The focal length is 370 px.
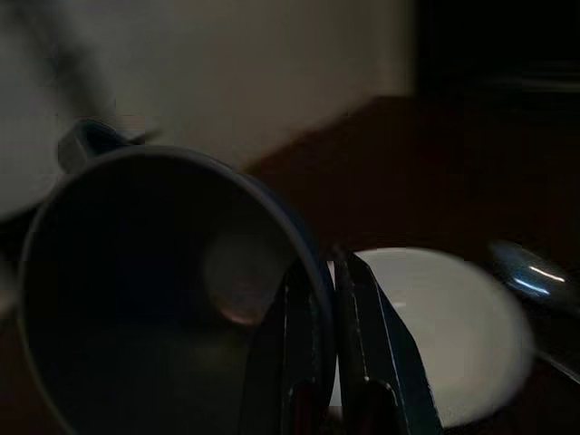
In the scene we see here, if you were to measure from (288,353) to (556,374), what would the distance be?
25.2cm

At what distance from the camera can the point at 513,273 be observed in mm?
316

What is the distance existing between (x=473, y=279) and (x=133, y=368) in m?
0.242

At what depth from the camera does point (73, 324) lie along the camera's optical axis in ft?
0.371

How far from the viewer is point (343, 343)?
7.4cm

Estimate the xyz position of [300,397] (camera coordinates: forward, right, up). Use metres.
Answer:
(0.063, 0.001, -0.031)

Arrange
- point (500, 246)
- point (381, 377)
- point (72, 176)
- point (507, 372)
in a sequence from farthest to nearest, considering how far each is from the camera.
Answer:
point (500, 246), point (507, 372), point (72, 176), point (381, 377)

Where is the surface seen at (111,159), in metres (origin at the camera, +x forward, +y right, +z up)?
(0.087, -0.043, 0.014)

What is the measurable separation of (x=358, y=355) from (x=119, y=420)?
3.17 inches

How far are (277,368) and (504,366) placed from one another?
228 mm

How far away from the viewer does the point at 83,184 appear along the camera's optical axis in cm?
9.3

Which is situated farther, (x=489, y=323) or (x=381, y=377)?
(x=489, y=323)

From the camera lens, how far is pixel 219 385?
0.425 ft

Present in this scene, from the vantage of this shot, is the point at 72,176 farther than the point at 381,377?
Yes

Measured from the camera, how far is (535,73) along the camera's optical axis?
33.09 inches

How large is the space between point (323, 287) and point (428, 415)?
0.031 metres

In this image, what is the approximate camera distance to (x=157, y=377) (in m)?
0.126

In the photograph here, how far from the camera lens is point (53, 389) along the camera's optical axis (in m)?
0.100

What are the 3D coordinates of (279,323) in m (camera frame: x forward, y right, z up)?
(0.076, -0.003, -0.022)

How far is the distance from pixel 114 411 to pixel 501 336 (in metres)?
0.240

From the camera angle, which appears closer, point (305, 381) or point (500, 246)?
point (305, 381)

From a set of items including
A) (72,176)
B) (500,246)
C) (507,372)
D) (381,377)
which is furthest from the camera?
(500,246)

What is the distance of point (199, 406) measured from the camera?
0.123 meters
